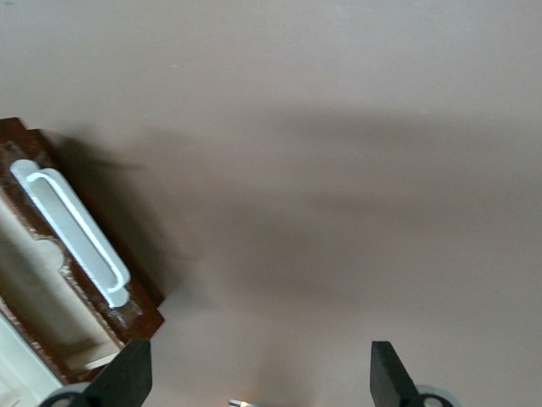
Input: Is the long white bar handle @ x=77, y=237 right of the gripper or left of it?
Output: left
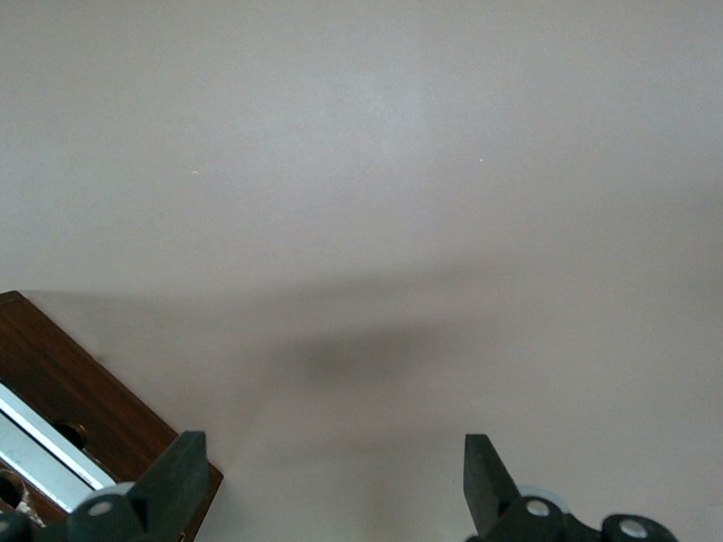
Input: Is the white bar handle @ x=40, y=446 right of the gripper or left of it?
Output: left
